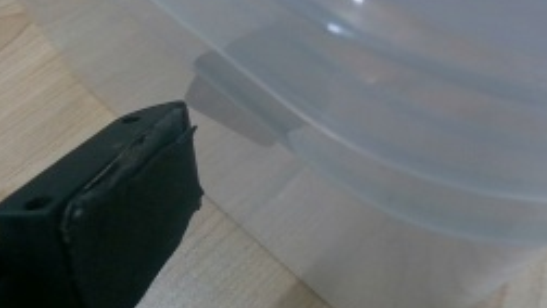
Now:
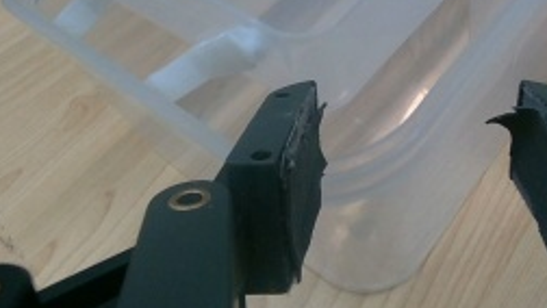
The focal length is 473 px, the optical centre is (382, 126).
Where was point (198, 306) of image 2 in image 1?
on the gripper
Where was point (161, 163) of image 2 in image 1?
hidden
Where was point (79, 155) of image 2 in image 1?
out of view
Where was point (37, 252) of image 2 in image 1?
out of view
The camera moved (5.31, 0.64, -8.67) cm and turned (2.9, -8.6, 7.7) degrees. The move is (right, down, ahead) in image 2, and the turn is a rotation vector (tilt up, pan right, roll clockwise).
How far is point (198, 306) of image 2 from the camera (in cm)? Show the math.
Match in image 1: it moves with the camera, so can't triangulate
Depth: about 5.5 cm
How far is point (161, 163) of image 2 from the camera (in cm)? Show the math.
Match in image 1: hidden, so can't triangulate
Depth: about 24.7 cm
